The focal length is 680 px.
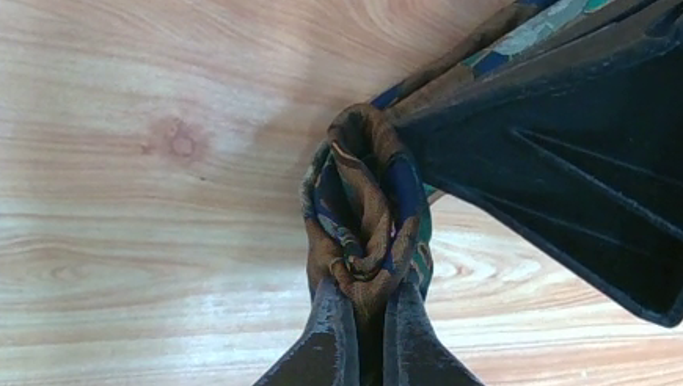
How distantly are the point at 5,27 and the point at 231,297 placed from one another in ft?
0.284

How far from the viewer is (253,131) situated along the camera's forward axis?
0.186m

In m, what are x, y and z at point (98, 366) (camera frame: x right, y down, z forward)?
(-0.063, 0.045, 0.177)

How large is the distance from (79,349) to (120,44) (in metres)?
0.077

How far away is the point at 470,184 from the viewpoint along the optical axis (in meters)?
0.163

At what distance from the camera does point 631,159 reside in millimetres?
135

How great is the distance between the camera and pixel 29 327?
0.554 feet

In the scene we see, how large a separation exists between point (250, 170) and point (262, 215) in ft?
0.044

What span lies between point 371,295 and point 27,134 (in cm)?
9.2

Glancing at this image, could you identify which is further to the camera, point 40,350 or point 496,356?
point 496,356

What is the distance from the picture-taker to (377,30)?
198mm

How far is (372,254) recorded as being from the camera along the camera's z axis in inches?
5.37

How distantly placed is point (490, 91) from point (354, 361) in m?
0.073

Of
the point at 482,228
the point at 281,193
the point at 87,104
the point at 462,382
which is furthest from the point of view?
the point at 482,228

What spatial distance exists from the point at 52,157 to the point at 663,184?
5.42 inches

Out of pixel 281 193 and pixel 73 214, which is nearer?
pixel 73 214

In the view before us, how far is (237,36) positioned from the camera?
0.181m

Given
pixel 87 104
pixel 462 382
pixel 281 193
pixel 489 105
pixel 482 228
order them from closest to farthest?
pixel 462 382 → pixel 489 105 → pixel 87 104 → pixel 281 193 → pixel 482 228

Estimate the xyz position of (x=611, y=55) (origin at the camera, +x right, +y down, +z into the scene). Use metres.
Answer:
(0.048, -0.024, 0.119)

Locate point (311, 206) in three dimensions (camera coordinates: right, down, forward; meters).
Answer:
(-0.007, 0.003, 0.161)

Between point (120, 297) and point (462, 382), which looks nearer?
point (462, 382)

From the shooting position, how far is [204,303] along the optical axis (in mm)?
187

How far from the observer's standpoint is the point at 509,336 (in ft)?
0.781
